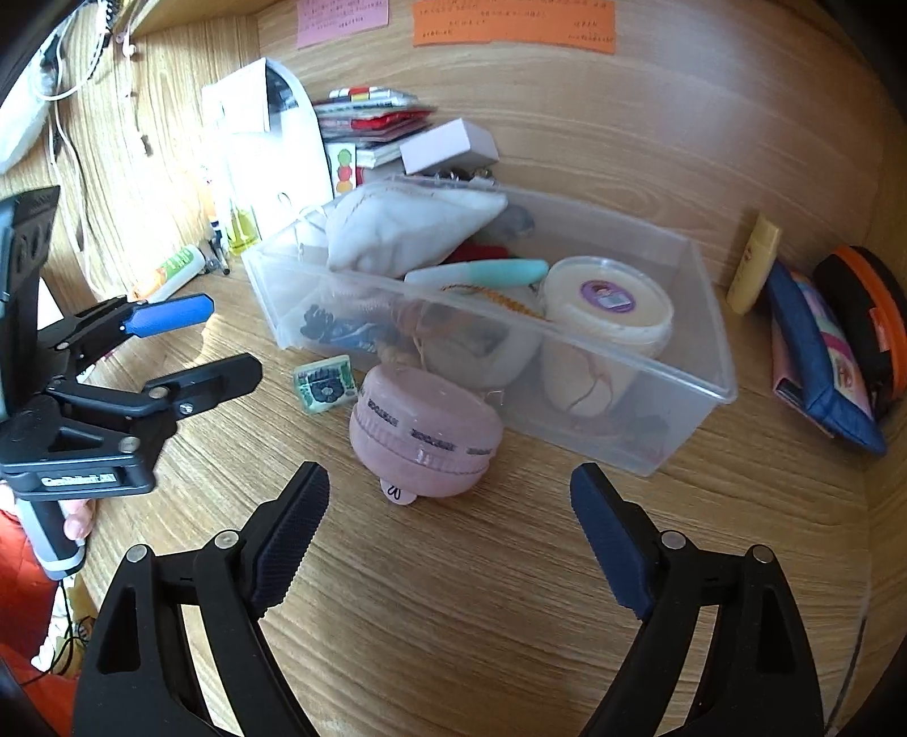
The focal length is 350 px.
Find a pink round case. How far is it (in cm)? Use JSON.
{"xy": [426, 436], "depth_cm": 12.3}
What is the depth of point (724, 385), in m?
0.106
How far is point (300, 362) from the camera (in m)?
0.224
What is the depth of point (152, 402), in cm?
9.3
